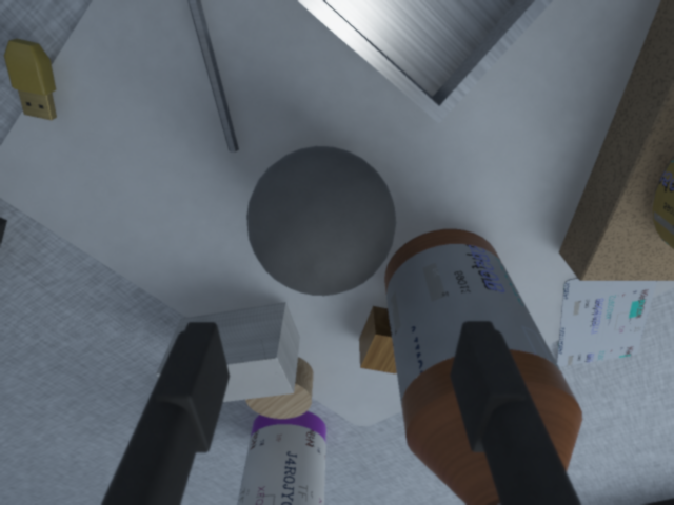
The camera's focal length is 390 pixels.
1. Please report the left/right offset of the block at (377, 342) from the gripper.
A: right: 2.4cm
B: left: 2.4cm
A
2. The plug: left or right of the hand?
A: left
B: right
A
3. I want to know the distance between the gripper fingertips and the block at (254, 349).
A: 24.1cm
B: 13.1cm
B
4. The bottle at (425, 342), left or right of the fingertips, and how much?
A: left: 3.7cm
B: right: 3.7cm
B
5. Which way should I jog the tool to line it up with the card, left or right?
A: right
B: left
A
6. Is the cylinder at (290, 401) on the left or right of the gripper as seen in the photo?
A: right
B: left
B
